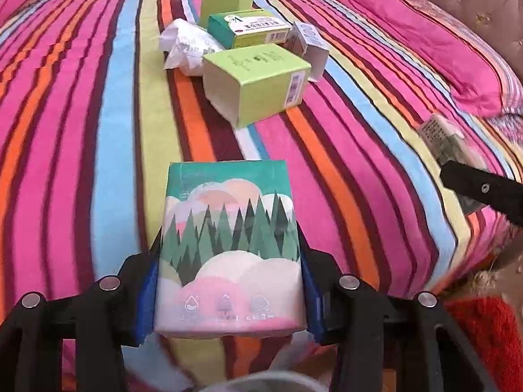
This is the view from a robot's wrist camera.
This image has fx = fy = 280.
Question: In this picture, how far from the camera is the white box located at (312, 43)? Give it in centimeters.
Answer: Estimated at 27.5 centimeters.

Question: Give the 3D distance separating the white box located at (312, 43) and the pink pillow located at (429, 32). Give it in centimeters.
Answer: ~49.7 centimeters

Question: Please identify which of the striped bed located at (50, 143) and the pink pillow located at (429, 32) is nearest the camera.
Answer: Pretty sure it's the striped bed.

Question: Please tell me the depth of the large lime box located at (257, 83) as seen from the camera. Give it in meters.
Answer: 0.212 meters or so.

